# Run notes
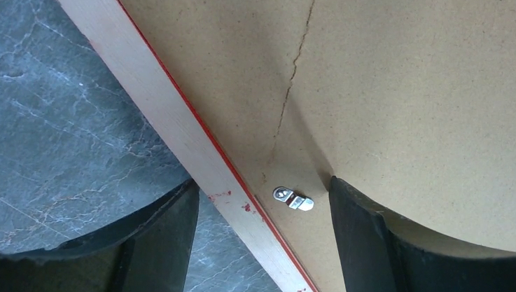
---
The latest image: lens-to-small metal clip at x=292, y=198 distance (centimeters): 15.1
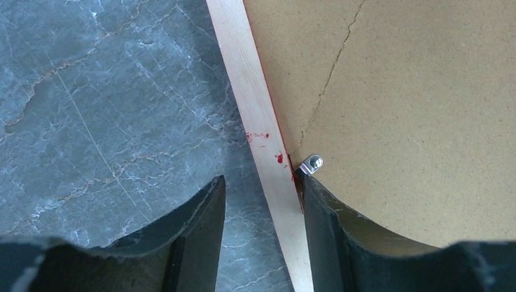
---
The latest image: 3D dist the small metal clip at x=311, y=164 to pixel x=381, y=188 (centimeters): 3.9
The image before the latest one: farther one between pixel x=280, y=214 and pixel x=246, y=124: pixel x=280, y=214
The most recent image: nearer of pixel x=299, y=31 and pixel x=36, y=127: pixel x=299, y=31
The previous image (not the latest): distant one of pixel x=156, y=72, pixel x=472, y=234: pixel x=472, y=234
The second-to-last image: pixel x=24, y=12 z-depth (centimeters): 10.7
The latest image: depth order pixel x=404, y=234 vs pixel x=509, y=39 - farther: pixel x=404, y=234
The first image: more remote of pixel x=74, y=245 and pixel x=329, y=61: pixel x=329, y=61
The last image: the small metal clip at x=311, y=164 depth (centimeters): 15.3
